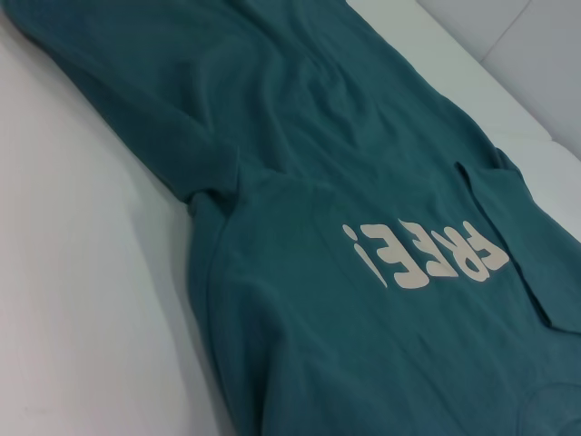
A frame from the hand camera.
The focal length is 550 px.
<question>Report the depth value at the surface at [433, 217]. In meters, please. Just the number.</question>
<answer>0.43</answer>
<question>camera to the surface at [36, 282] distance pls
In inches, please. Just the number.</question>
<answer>9</answer>
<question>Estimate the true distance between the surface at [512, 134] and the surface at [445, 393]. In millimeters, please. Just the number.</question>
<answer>532</answer>
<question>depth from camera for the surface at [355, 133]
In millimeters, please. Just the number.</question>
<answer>461</answer>
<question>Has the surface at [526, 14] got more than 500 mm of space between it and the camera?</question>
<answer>Yes.</answer>
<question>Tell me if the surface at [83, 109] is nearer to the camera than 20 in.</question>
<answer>Yes.</answer>
